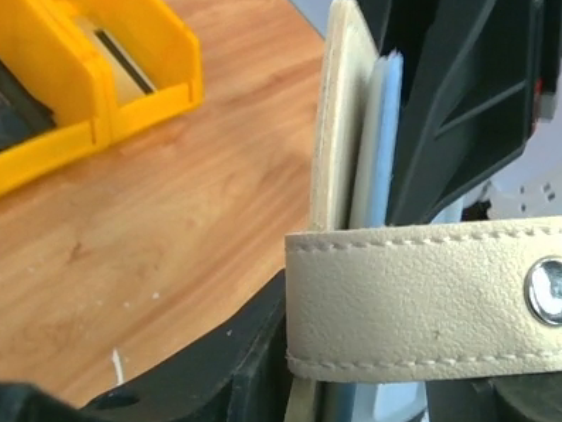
The z-distance from the camera to the surface at (x=89, y=366) is 46.9 cm.
Seen from the camera, the surface at (x=245, y=324) lies at a depth of 10.3 cm.
The surface at (x=96, y=142) is at a depth of 53.1 cm.
The image puts the surface at (x=457, y=315) at a depth of 7.9 cm.
The distance between the lens and the surface at (x=333, y=363) is 8.7 cm.
The camera is separated from the surface at (x=504, y=46) by 18.2 cm.
The camera's distance to the surface at (x=252, y=89) comes out to 73.1 cm.
The vector from the surface at (x=457, y=315) to the surface at (x=96, y=142) has a length of 48.9 cm.
